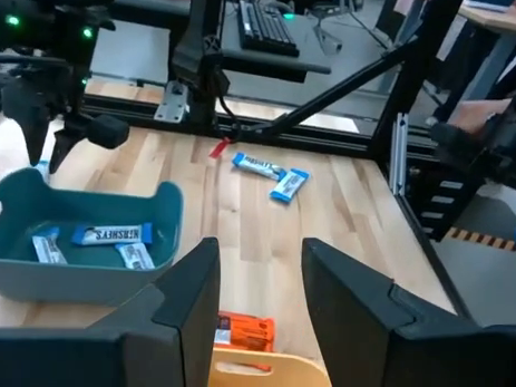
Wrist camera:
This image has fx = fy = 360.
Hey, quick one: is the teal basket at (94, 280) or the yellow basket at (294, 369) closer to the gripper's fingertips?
The yellow basket.
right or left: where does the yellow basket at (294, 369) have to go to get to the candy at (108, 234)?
Left.
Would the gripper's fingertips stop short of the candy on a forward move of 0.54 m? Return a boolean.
False
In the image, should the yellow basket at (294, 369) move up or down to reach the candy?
Up.
